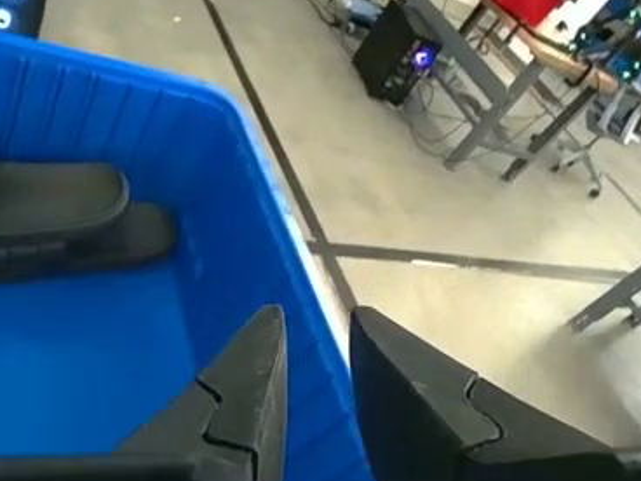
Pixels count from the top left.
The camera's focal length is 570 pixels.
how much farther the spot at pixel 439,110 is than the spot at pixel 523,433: 12 feet
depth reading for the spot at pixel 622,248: 13 feet
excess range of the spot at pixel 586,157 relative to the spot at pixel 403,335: 15 feet
